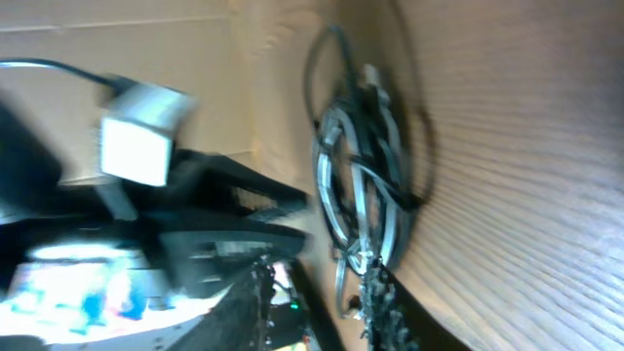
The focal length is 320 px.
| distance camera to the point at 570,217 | 9.9 centimeters |
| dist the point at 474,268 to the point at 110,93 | 19.7 centimeters |
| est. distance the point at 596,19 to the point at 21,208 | 26.8 centimeters |
